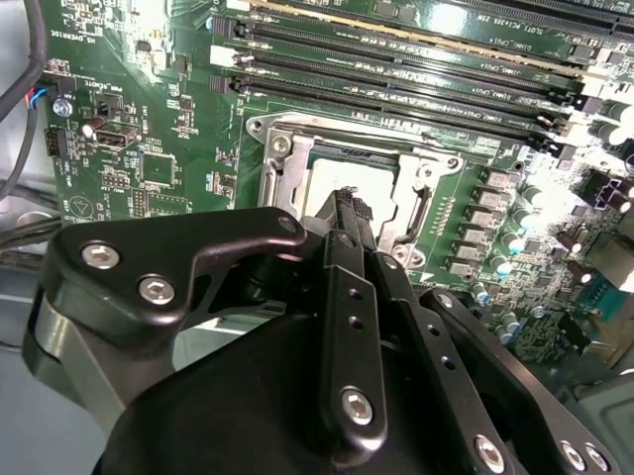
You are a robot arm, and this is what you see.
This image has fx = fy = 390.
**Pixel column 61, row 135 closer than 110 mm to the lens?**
no

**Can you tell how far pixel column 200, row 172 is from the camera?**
19 cm, roughly.

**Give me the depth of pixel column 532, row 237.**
It's 21 cm away.

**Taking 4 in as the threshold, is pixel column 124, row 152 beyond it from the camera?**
yes

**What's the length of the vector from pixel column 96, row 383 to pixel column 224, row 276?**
approx 4 cm

